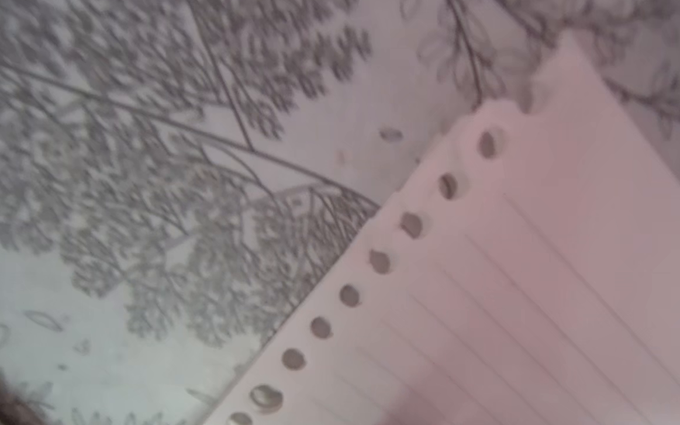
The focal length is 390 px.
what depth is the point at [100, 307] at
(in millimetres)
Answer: 88
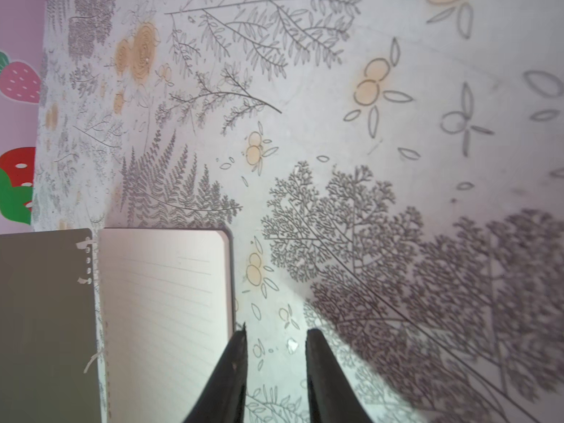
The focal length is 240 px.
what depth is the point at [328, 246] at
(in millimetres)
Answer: 106
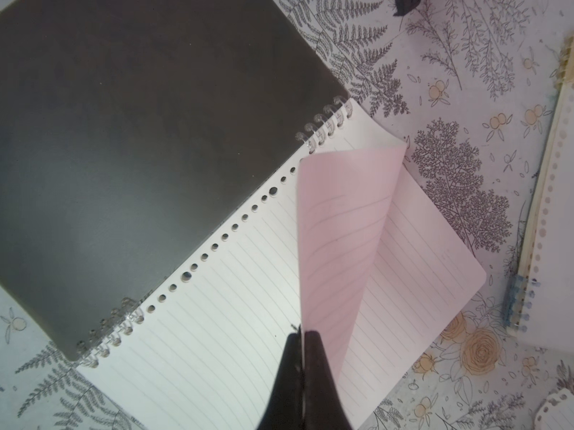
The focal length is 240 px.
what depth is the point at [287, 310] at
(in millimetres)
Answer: 187
